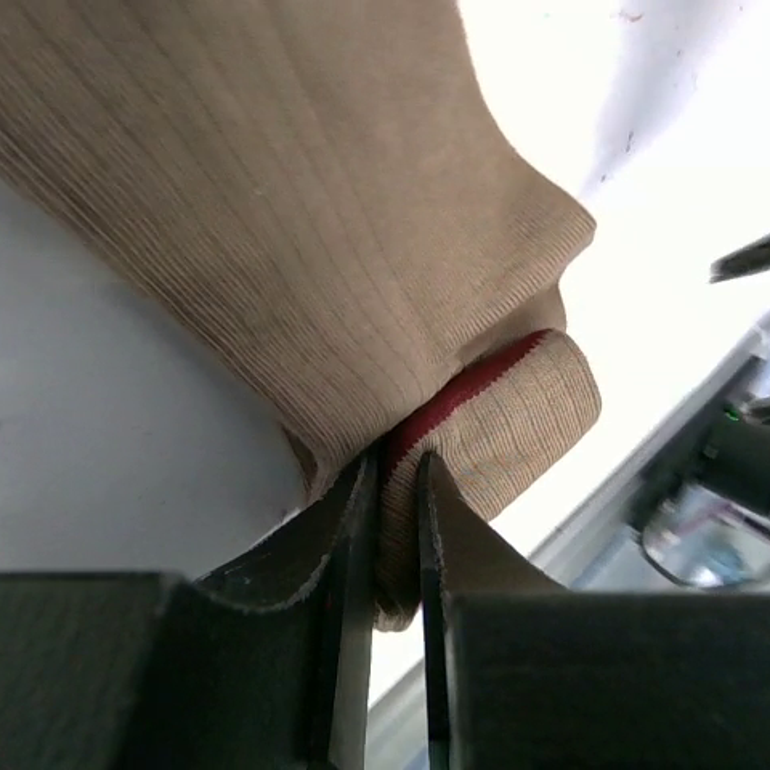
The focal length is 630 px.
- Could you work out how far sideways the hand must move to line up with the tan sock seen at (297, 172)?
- left: 1.6 cm
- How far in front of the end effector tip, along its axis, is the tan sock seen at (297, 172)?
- 1.3 cm
